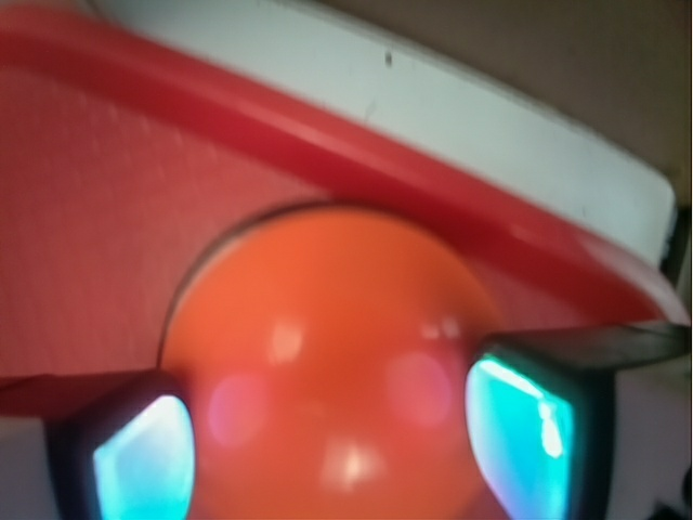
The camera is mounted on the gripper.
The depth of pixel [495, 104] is 115 millimetres.
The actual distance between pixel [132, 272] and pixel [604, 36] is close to 151 millimetres.
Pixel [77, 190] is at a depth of 104 millimetres.
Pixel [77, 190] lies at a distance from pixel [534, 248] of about 136 millimetres.
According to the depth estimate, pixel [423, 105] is 114 millimetres from the camera.
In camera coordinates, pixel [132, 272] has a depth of 104 millimetres.
